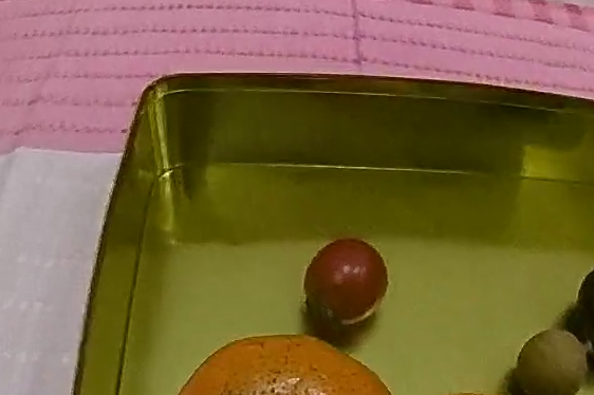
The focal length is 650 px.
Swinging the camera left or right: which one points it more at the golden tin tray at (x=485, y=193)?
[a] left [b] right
b
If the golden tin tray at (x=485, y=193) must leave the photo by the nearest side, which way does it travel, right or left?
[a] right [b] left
a
